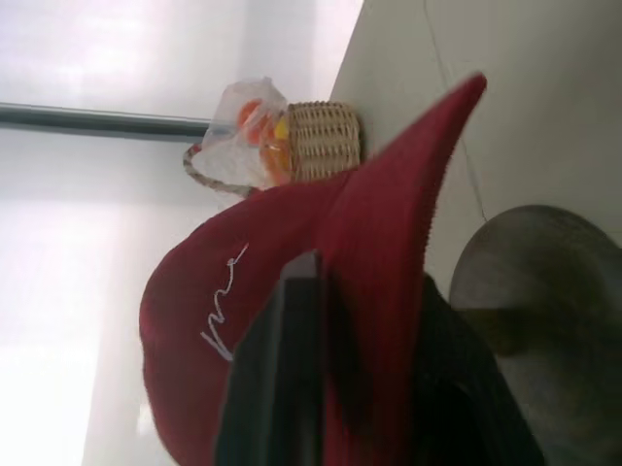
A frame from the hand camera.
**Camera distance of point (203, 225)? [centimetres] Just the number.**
16.1

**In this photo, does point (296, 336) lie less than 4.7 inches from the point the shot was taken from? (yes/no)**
yes

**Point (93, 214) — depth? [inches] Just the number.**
33.4

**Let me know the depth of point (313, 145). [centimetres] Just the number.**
55.3

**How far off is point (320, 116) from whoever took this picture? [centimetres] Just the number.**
57.0

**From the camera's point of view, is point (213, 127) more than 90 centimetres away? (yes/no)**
no

